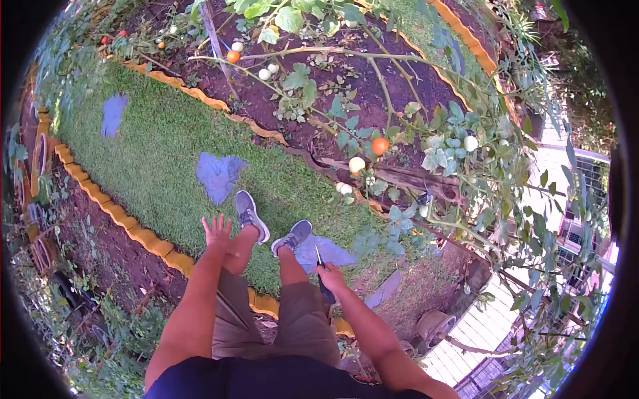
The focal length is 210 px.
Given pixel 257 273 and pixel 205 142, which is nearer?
pixel 205 142

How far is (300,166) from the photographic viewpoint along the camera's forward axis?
1.097 metres

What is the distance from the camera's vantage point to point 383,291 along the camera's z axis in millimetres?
1430

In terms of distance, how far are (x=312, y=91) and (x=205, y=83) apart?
764mm

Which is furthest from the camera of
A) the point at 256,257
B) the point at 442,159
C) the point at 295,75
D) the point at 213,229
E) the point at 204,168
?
the point at 256,257

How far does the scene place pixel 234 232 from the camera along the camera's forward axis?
1.115 m

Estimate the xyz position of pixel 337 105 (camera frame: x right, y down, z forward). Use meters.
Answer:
(0.048, -0.173, 0.365)

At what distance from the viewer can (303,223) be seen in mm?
1136

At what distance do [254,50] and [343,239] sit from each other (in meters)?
1.217

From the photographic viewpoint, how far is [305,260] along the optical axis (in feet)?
3.953

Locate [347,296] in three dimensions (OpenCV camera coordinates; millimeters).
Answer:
(95, 274, 502)

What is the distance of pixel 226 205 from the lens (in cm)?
105.6

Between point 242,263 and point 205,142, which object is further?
point 205,142

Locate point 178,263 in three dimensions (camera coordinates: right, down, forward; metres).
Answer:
(-0.757, 0.383, 0.932)

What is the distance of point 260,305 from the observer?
3.675 ft

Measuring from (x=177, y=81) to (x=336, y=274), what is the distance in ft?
3.457

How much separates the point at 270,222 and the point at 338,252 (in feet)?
1.526

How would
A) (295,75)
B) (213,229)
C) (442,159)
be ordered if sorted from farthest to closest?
(213,229) → (295,75) → (442,159)

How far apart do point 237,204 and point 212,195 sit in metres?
0.186

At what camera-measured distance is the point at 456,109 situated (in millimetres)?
192

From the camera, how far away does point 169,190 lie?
3.171ft

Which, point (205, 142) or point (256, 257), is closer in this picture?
point (205, 142)

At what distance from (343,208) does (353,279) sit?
54.3cm
